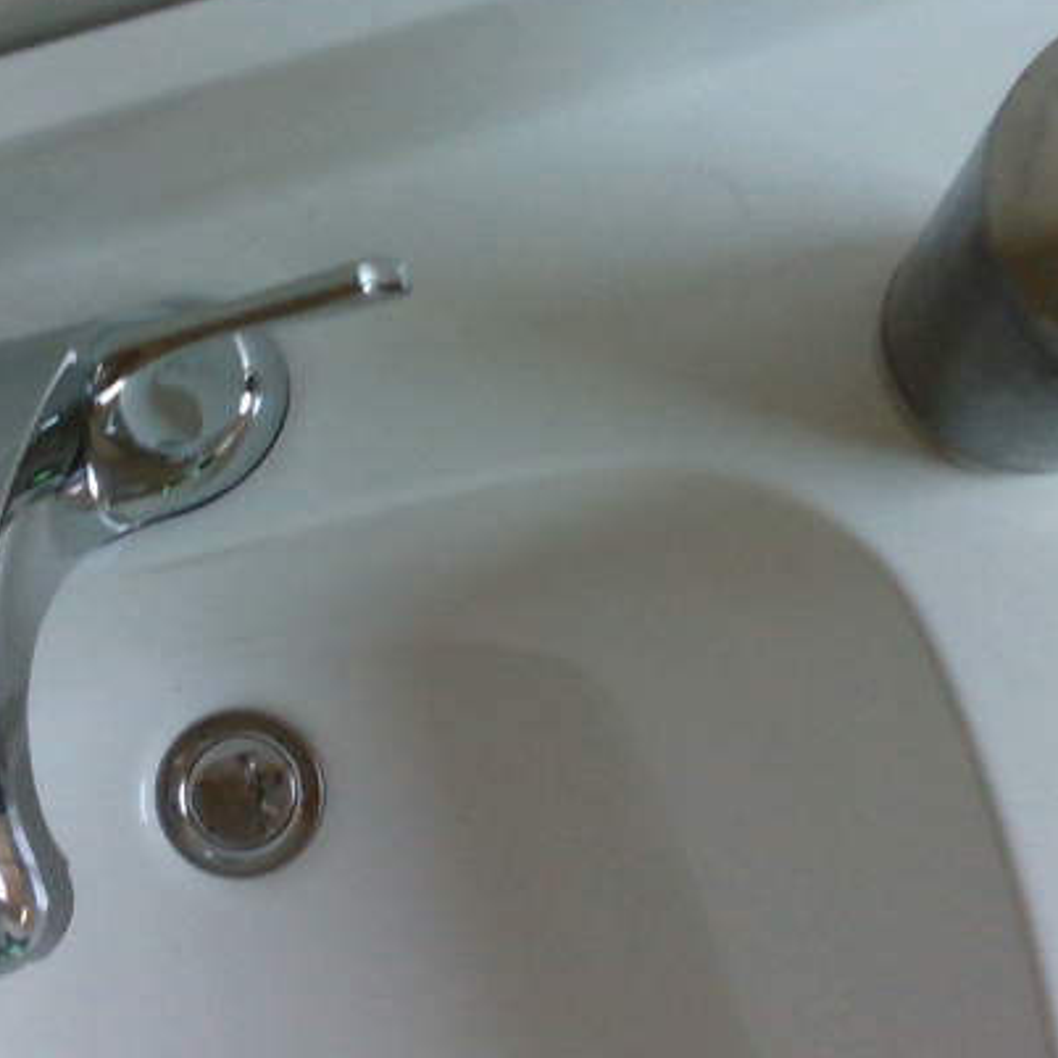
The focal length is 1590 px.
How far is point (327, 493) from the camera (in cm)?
37.6
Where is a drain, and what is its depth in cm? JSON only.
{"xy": [240, 775], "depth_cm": 37.0}
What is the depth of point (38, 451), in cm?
35.6
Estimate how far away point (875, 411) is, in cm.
36.5
